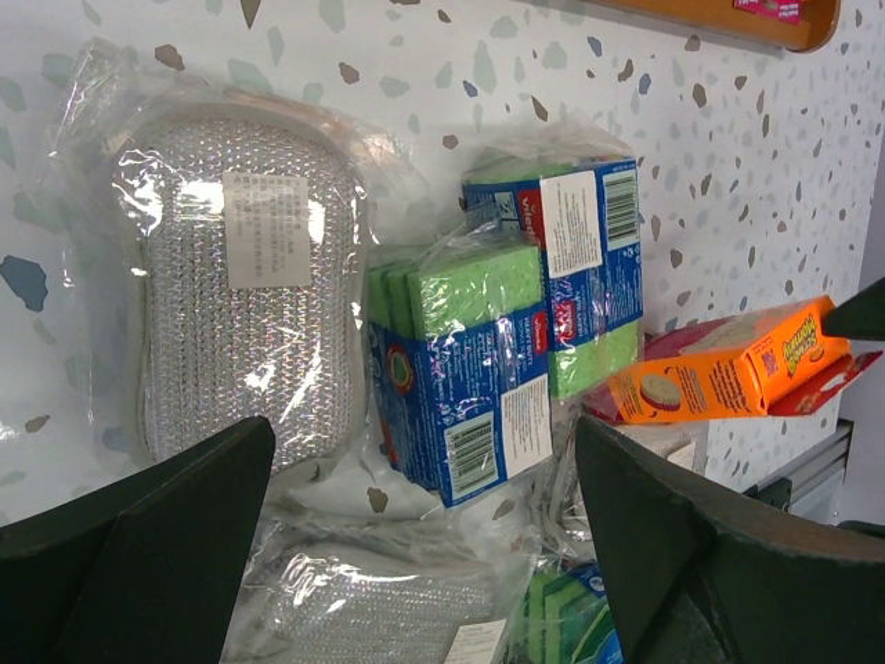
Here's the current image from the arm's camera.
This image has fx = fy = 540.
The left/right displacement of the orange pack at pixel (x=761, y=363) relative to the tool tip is 17.6 cm right.
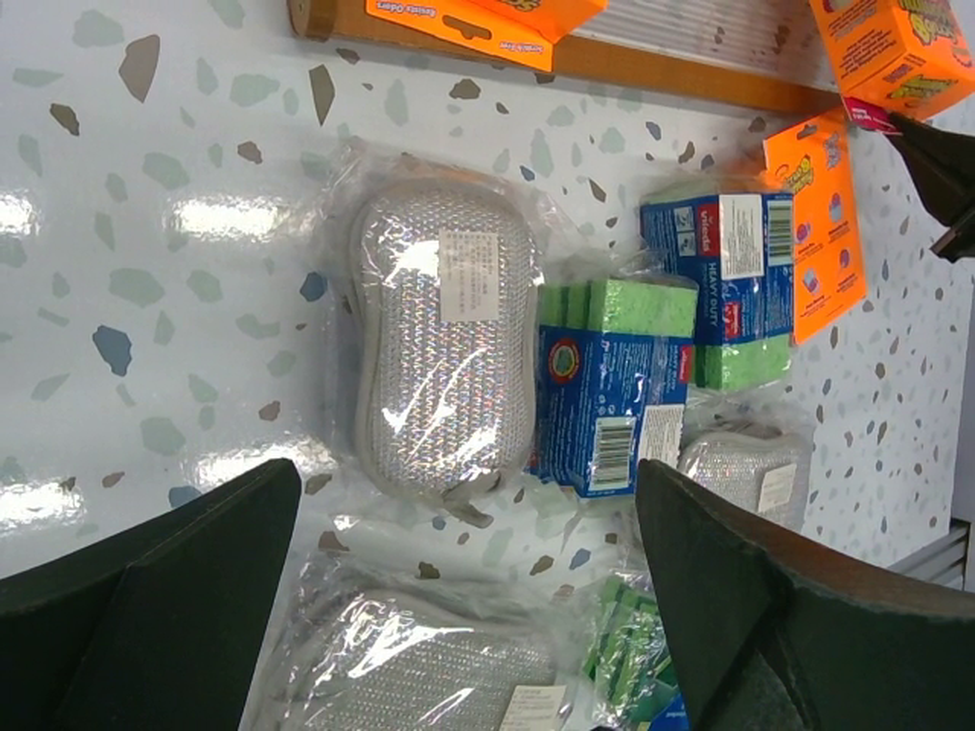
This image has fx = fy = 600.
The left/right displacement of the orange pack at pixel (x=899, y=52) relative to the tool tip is 25.3 cm right.
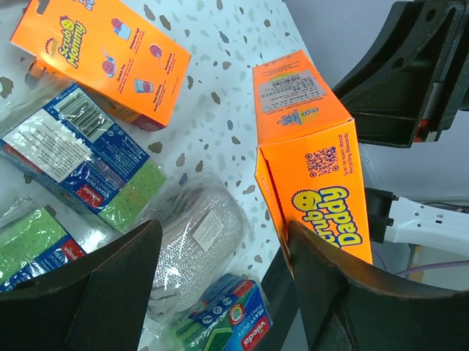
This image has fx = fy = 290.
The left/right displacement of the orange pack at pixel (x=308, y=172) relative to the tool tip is 4.0 cm right.
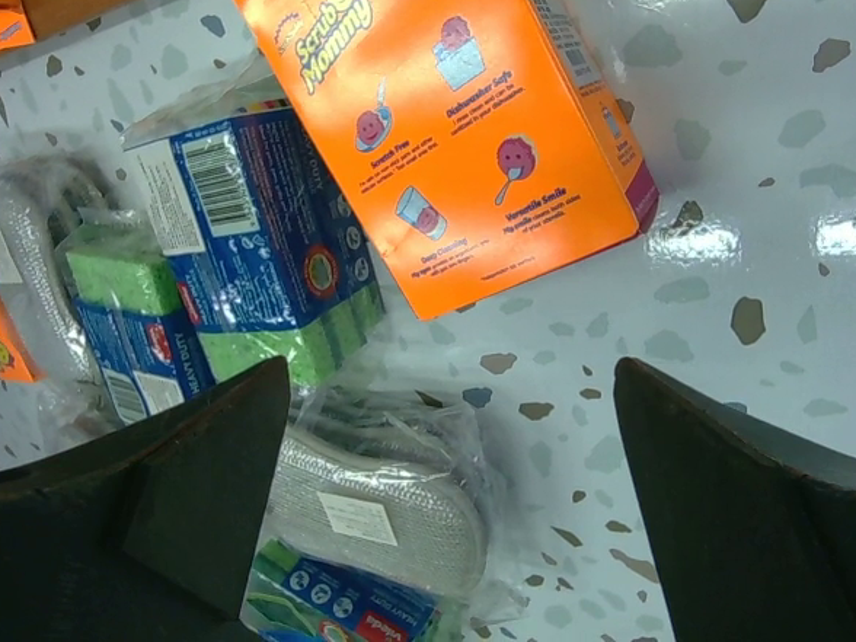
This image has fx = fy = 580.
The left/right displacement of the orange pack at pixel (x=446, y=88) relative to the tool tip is 0.2 cm left.
